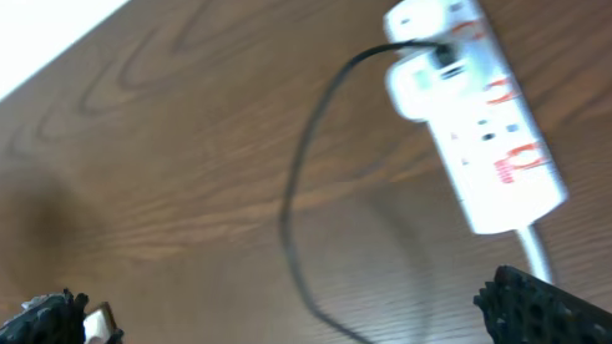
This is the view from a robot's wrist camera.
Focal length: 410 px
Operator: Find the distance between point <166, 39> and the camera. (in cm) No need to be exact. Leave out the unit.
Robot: 50
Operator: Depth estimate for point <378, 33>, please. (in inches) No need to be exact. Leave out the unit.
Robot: 15
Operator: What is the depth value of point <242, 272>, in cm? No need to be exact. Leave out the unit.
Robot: 44
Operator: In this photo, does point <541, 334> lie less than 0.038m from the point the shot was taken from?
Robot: no
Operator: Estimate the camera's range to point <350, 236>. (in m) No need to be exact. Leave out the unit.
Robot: 0.39
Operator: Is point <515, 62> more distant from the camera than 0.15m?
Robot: yes
